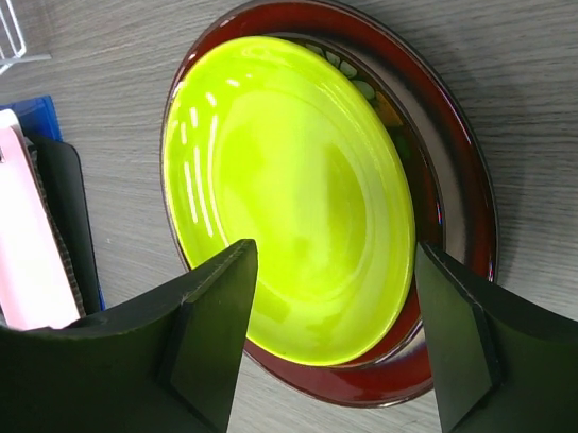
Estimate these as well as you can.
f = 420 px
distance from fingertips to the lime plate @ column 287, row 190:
4.8 centimeters
